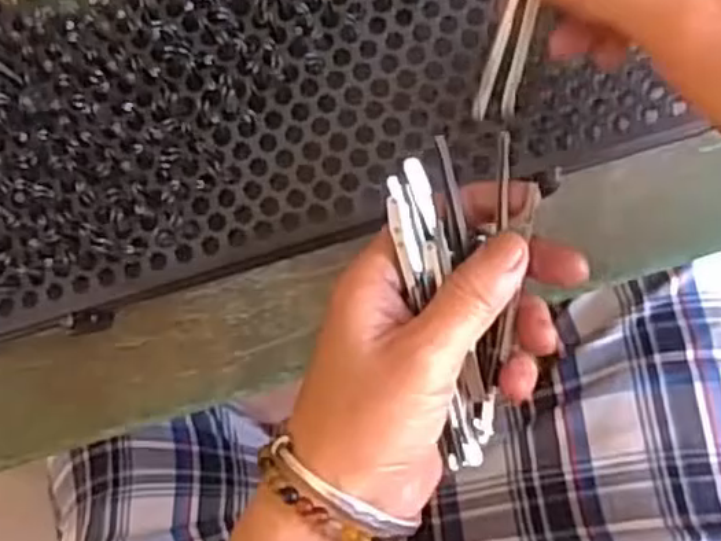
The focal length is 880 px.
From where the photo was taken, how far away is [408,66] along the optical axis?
1.211 feet

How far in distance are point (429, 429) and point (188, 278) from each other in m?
0.127

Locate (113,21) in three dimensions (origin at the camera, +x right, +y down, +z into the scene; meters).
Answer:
(-0.107, -0.107, 0.363)

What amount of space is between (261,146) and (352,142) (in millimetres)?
39

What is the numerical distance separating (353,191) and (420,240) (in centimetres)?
5.3

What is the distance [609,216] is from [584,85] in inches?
3.42

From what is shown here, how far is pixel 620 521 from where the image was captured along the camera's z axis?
0.455 metres

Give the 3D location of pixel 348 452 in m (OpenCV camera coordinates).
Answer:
(-0.005, 0.059, 0.299)

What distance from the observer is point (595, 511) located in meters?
0.457

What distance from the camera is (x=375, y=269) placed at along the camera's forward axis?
1.070ft

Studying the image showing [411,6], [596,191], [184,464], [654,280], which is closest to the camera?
[411,6]

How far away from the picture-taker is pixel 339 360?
31.0 cm

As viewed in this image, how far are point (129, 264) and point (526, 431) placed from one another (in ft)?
0.751

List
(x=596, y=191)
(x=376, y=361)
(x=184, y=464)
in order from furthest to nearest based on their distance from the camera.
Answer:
1. (x=184, y=464)
2. (x=596, y=191)
3. (x=376, y=361)

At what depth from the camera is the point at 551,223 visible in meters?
0.436

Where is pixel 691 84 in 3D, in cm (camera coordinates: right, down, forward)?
(9.9, -5.7, 27.0)

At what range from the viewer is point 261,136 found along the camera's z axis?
1.217ft

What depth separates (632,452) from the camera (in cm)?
46.2

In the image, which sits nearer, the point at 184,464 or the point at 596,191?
the point at 596,191

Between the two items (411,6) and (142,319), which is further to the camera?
(142,319)

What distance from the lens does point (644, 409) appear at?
46.8 centimetres

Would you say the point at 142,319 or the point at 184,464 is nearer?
the point at 142,319

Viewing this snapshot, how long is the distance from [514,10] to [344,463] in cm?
16.4
